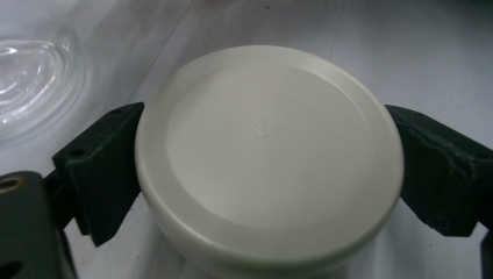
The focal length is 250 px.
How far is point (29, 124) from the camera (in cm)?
12.5
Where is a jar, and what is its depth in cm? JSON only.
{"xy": [28, 76], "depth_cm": 13.8}
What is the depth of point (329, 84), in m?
0.086
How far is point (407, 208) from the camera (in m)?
0.104
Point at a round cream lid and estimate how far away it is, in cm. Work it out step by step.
Position in the image: (268, 174)
Opposite edges: (136, 163), (402, 159)
Size in the image = sqrt((402 - 136)^2 + (163 - 159)^2) = 266 px
True size: about 7.6 cm
Distance = focal length * true size / size in the image = 250 * 7.6 / 266 = 7.1 cm
